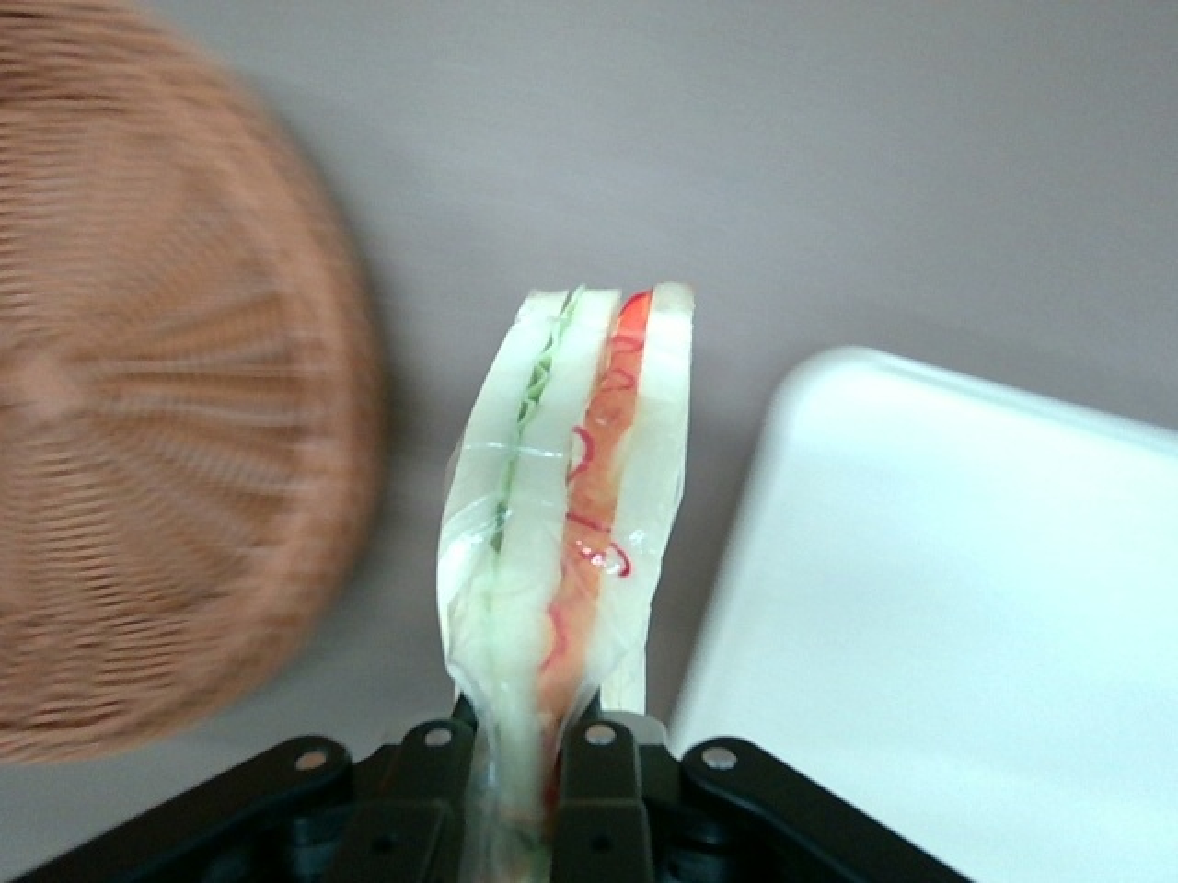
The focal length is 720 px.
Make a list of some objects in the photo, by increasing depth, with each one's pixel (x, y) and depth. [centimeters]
1. brown wicker basket: [190, 376], 28.7 cm
2. white plastic tray: [948, 602], 31.4 cm

